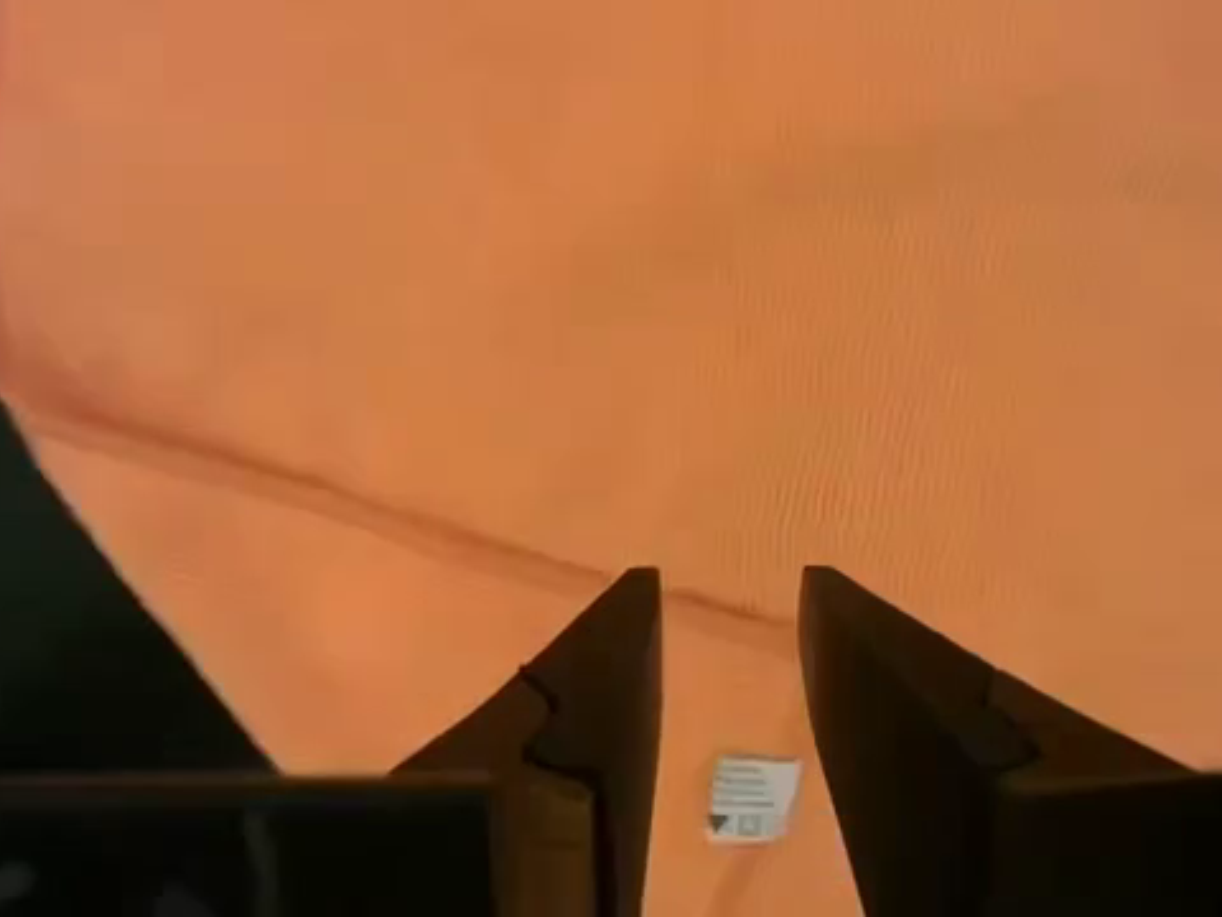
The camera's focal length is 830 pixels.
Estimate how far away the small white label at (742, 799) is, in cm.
19.8
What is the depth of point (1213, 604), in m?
0.177
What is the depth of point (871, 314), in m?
0.169
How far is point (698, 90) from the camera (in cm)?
16.1
